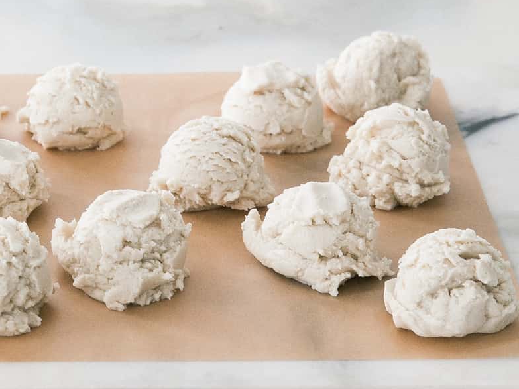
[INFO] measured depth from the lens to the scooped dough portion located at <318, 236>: 69 cm.
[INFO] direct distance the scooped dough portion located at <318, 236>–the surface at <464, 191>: 10 cm.
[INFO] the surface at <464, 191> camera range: 76 cm.
